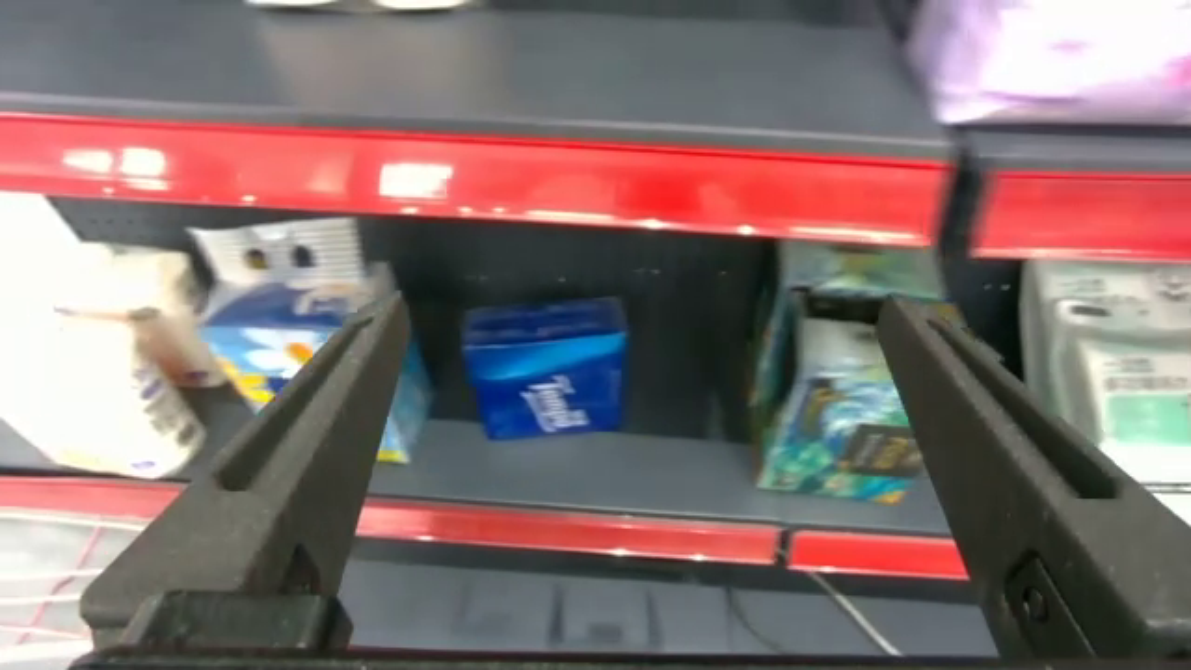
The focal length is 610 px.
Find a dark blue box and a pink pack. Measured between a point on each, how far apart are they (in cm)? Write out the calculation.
Dark blue box: pixel (544, 350), depth ≈ 55.5 cm
Pink pack: pixel (1069, 62), depth ≈ 27.0 cm
Offset in the image plane ≈ 29.0 cm
Depth offset = 55.5 − 27.0 = 28.5 cm
Distance = √(offset in the image plane² + depth offset²) = √(29.0² + 28.5²) = 40.7 cm
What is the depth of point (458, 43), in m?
0.36
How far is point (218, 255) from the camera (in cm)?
51.6
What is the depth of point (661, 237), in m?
0.69
